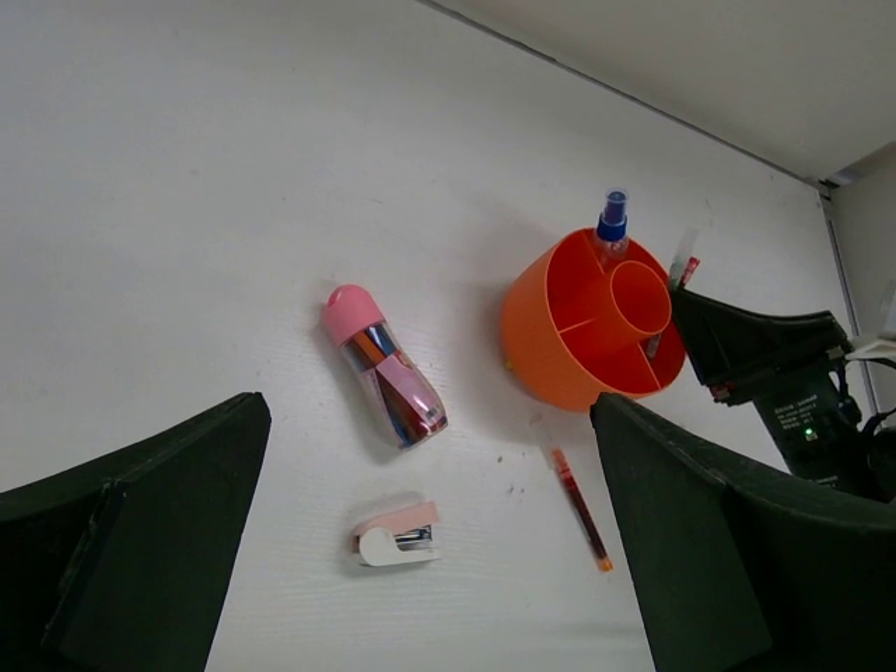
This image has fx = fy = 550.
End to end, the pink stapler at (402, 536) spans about 5.7 cm.
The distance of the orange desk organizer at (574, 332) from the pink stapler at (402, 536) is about 20.6 cm.
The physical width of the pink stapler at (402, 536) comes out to 3.4 cm.
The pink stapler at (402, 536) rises 2.6 cm from the table.
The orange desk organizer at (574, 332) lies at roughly 44.2 cm from the camera.
